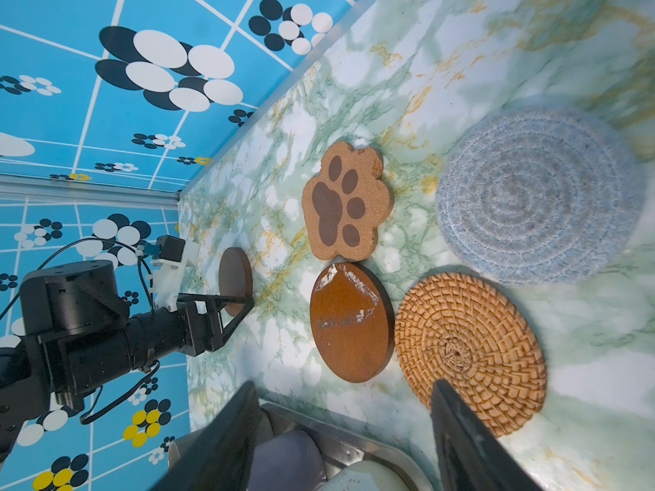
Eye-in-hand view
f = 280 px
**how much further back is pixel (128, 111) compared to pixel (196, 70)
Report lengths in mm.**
roughly 72 millimeters

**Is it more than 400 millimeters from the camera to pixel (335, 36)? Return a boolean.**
false

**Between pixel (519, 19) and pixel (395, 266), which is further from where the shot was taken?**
pixel (395, 266)

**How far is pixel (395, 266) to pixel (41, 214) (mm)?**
roughly 811 millimeters

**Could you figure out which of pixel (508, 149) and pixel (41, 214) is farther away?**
pixel (41, 214)

